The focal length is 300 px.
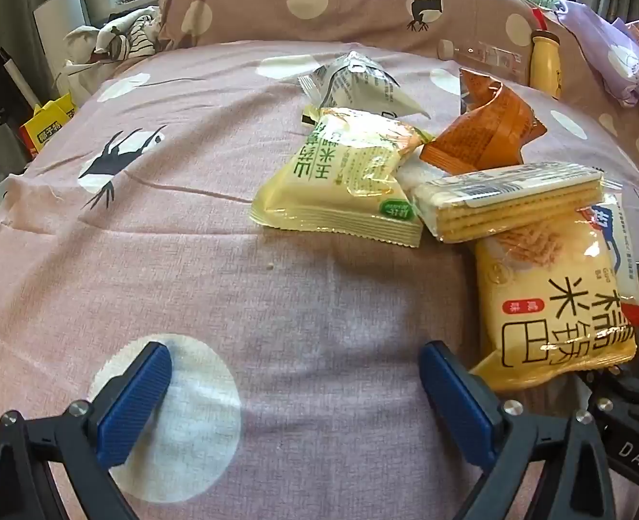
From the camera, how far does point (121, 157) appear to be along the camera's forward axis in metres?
0.167

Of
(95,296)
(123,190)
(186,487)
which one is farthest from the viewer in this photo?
(123,190)

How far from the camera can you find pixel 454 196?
107 millimetres

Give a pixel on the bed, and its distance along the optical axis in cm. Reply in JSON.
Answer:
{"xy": [56, 244], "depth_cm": 11.6}

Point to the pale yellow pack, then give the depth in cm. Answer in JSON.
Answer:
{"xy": [341, 177], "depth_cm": 12.3}

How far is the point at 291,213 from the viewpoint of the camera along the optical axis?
0.444ft

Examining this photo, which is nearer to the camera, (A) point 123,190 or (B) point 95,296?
(B) point 95,296

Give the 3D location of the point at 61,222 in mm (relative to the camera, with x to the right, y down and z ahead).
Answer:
(-158, -24, 129)

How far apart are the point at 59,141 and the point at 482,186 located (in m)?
0.349

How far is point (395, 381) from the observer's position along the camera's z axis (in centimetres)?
10.0

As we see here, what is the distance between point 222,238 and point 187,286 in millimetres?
29

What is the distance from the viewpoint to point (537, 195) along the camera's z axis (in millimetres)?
99

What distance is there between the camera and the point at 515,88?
0.311 m

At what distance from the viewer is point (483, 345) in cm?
9.9

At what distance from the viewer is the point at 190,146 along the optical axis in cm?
16.9

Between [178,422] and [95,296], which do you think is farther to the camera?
[95,296]

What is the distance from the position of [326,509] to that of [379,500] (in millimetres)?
18

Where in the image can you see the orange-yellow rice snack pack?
(557, 303)

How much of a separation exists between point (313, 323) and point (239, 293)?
33mm

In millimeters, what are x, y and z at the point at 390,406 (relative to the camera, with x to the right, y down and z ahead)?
(26, 52, 94)
